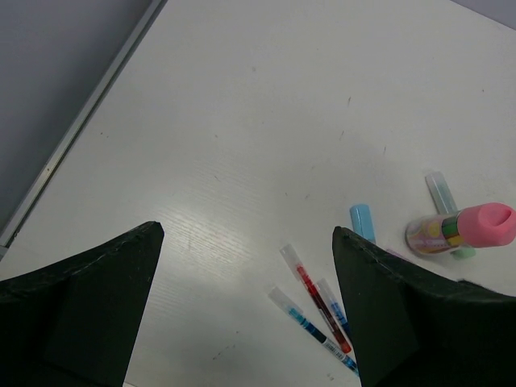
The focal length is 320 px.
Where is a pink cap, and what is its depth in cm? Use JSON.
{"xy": [486, 225], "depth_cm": 29.1}
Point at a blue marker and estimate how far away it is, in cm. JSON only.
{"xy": [328, 297], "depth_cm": 37.5}
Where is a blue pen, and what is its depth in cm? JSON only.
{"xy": [278, 297], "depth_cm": 36.8}
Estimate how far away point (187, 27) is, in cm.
44.1
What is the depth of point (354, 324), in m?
0.11
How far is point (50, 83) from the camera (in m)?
0.38
